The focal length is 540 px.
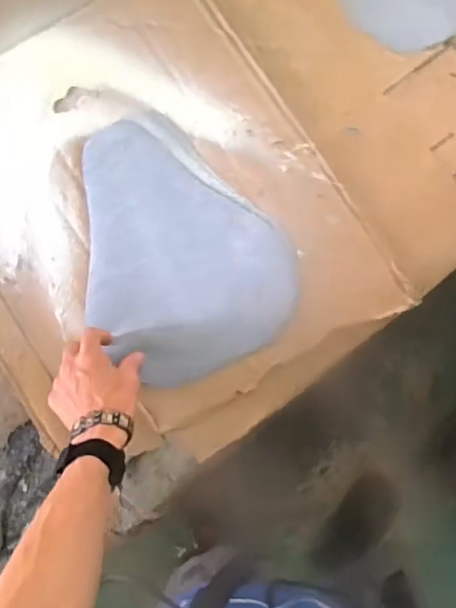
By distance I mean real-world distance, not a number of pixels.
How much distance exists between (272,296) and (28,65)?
43.4cm

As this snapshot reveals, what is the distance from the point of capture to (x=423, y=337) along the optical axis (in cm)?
171.2

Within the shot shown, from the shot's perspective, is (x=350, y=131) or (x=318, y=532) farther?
(x=318, y=532)

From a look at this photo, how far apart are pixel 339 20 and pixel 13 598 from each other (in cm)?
76.5

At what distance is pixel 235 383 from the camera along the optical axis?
2.206 ft

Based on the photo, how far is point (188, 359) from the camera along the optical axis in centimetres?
66.9

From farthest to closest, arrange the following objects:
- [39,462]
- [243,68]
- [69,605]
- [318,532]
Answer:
[318,532]
[243,68]
[39,462]
[69,605]

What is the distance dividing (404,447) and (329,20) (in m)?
1.071

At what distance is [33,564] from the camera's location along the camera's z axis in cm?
39.8

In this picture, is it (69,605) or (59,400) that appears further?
(59,400)

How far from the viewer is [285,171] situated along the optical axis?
0.701 m

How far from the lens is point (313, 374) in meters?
0.677

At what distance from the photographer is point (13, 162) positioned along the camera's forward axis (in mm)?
699

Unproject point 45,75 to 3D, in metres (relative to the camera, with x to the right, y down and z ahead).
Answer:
(-0.234, -0.291, 0.714)

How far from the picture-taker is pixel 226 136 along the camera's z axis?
707 mm

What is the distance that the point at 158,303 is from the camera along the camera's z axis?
0.667 metres

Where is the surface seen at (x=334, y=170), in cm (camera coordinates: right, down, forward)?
(13.8, -17.0, 70.1)

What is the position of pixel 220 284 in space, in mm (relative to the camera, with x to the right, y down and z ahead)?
(-9, -23, 679)

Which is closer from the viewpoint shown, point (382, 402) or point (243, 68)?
point (243, 68)

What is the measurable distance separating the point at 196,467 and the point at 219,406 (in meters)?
0.081

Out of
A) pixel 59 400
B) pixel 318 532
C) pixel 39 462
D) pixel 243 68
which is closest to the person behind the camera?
pixel 59 400

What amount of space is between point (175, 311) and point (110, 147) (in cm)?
22.1

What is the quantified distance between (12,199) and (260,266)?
0.324 metres
